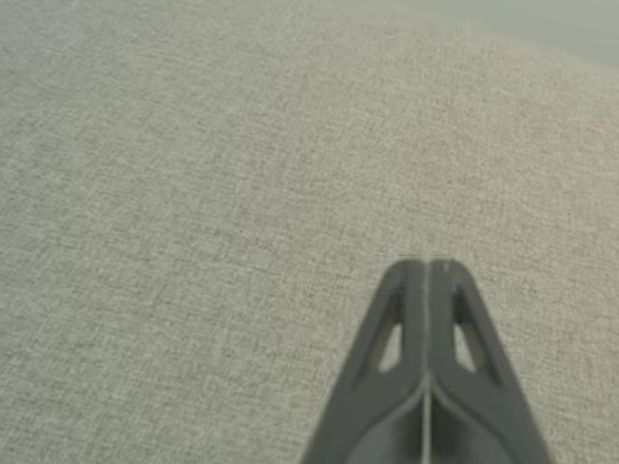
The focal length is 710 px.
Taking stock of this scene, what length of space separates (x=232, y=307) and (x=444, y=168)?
119mm

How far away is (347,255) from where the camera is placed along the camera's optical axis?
246mm

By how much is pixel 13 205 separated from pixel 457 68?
0.233 metres

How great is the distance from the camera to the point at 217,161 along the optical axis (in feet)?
0.909

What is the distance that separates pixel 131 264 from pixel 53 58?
0.135 metres

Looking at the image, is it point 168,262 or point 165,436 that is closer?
point 165,436

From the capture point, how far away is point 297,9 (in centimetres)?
40.5

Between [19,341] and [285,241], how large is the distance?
0.289 ft

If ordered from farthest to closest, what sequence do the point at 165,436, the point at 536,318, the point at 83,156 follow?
the point at 83,156, the point at 536,318, the point at 165,436

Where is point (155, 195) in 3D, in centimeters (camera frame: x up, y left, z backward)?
(1.3, 5.4, -25.8)

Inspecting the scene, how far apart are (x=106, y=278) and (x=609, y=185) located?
0.215 meters

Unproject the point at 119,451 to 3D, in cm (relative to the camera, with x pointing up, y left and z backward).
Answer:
(-5.7, 4.9, -18.8)

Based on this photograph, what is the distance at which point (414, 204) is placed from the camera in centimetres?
27.1

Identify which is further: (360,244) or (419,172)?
(419,172)

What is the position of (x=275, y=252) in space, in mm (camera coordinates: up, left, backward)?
(-7, 11, -243)

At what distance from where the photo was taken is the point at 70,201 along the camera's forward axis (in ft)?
0.829

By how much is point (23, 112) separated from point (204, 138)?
7.0 cm

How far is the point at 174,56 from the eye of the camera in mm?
335

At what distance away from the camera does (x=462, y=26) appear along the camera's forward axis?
0.435 meters

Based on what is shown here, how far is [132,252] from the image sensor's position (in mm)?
237

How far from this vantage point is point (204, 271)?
0.768ft

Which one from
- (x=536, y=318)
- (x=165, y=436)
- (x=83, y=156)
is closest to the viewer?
(x=165, y=436)
